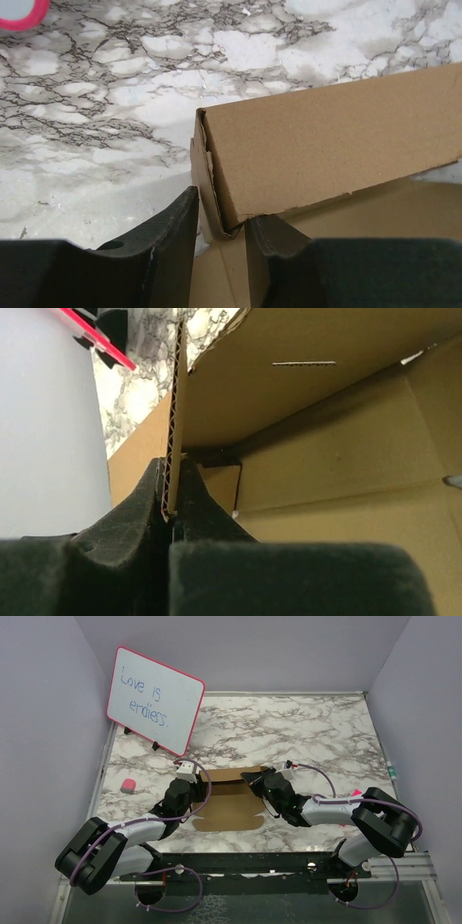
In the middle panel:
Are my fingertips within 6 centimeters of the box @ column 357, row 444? No
